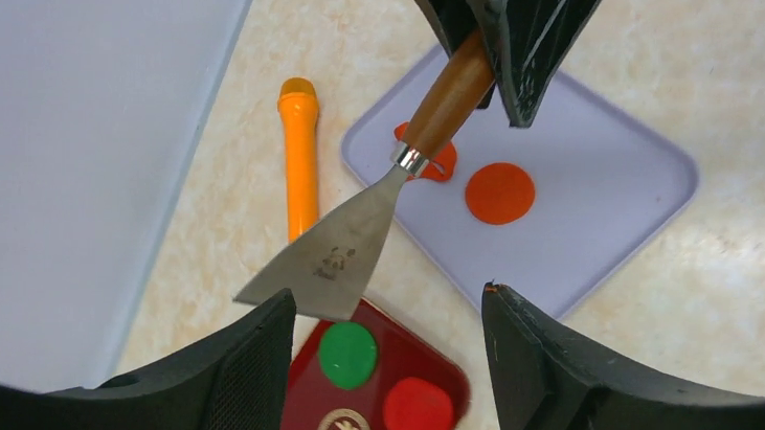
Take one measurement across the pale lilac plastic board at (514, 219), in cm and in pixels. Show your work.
Actual size ~ 22.1 cm
Endpoints: (451, 278), (627, 115)
Size in pixels = sqrt((627 - 451)**2 + (278 - 115)**2) = 240 px
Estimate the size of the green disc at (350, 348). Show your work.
Actual size ~ 6.1 cm
Endpoints: (333, 383), (361, 326)
Size in pixels = sqrt((361 - 333)**2 + (383 - 326)**2) = 64 px
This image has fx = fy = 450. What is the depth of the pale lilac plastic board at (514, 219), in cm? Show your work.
Distance from the camera = focal length * actual size / size in pixels = 450 * 22.1 / 240 = 41.4 cm
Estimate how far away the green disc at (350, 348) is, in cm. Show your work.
Distance from the camera = focal length * actual size / size in pixels = 450 * 6.1 / 64 = 42.9 cm
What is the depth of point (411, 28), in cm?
54.7
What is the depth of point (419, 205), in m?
0.466
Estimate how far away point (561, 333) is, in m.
0.105
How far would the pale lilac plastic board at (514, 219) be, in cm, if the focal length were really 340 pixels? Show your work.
Distance from the camera = focal length * actual size / size in pixels = 340 * 22.1 / 240 = 31.3 cm
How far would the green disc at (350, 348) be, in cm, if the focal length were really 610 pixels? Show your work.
Distance from the camera = focal length * actual size / size in pixels = 610 * 6.1 / 64 = 58.1 cm
